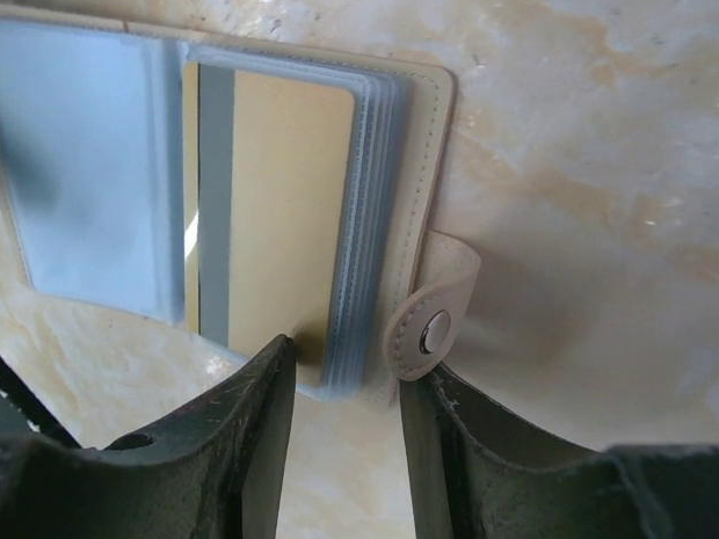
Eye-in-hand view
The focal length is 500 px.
Does the camera see the spot at column 240, row 459 at a greater distance than the spot at column 384, row 102?
Answer: no
Need the closer of the spot at column 500, row 138 and the spot at column 160, row 181 to the camera.
Answer: spot at column 500, row 138
Depth reading at the spot at column 598, row 64? Report lengths in mm.
Answer: 110
How far does the spot at column 65, row 403 lie from the point of view of this shot? Report lengths in mm.
Answer: 246
How far back from the lens is the spot at column 509, row 68? Report lengths in mm.
Answer: 118
